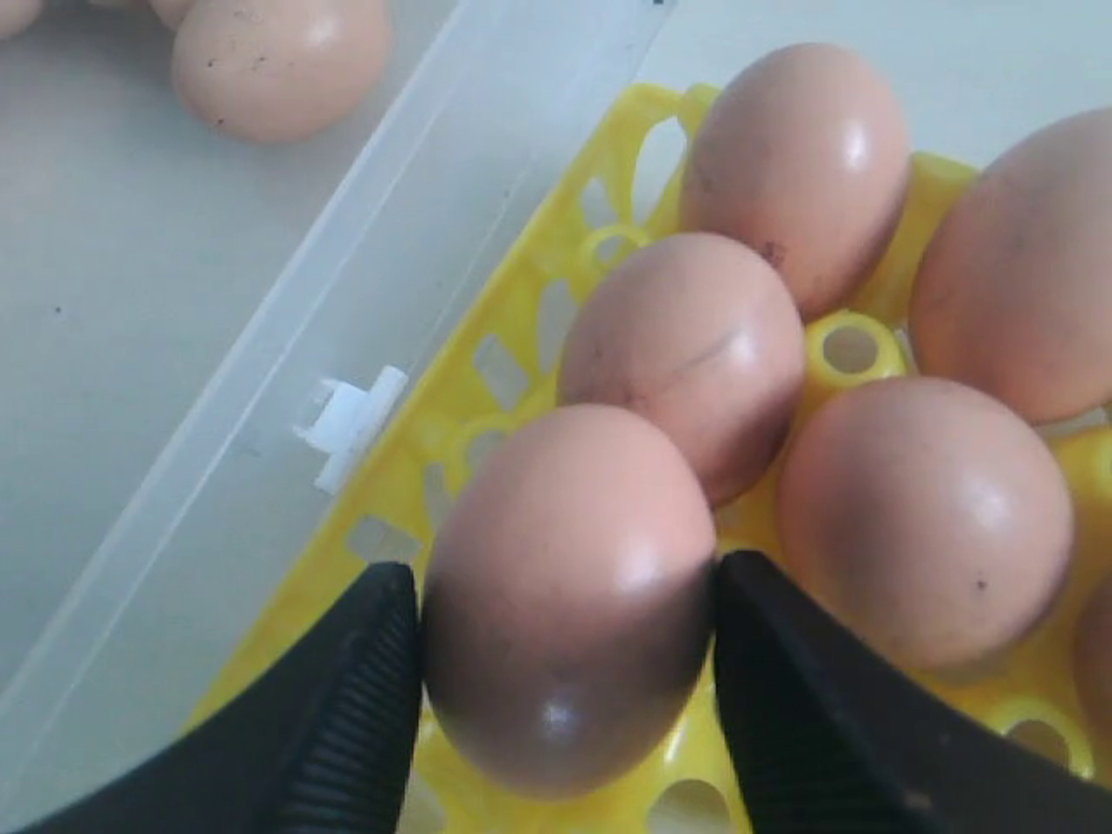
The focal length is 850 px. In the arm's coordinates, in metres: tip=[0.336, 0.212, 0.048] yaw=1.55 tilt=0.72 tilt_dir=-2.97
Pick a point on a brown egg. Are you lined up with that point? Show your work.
Brown egg: at (569, 522)
Spot straight below the gripper: (564, 624)
Gap right in the picture ≈ 0.002 m
Gap up in the picture ≈ 0.011 m
Picture right, in the arm's axes = (cos(yaw), sin(yaw)) = (cos(1.55), sin(1.55)) = (0.021, 1.000)
Picture up, in the arm's axes = (-sin(yaw), cos(yaw)) = (-1.000, 0.021)
Move = gap right × picture right + gap up × picture up = 0.002 × (0.021, 1.000) + 0.011 × (-1.000, 0.021) = (-0.011, 0.002) m
New position = tip + move = (0.336, 0.212) + (-0.011, 0.002) = (0.325, 0.214) m
Length of the move = √((-0.011)² + 0.002²) = 0.011 m
Lined up (within 0.02 m)? 0.011 < 0.02, so yes
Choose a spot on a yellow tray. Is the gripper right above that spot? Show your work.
Yellow tray: at (457, 457)
Spot straight below the gripper: (564, 624)
Gap right in the picture ≈ -0.025 m
Gap up in the picture ≈ 0.031 m
Picture right, in the arm's axes = (cos(yaw), sin(yaw)) = (cos(1.55), sin(1.55)) = (0.021, 1.000)
Picture up, in the arm's axes = (-sin(yaw), cos(yaw)) = (-1.000, 0.021)
Move = gap right × picture right + gap up × picture up = -0.025 × (0.021, 1.000) + 0.031 × (-1.000, 0.021) = (-0.032, -0.024) m
New position = tip + move = (0.336, 0.212) + (-0.032, -0.024) = (0.304, 0.188) m
Length of the move = √((-0.032)² + (-0.024)²) = 0.040 m
Lined up (within 0.02 m)? 0.040 ≥ 0.02, so no
